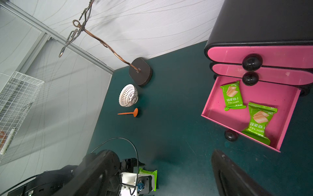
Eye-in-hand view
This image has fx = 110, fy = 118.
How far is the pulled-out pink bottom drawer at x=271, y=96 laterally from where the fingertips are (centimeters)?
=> Right 29.0 cm.
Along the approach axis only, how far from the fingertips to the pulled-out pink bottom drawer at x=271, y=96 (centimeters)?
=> 19.5 cm.
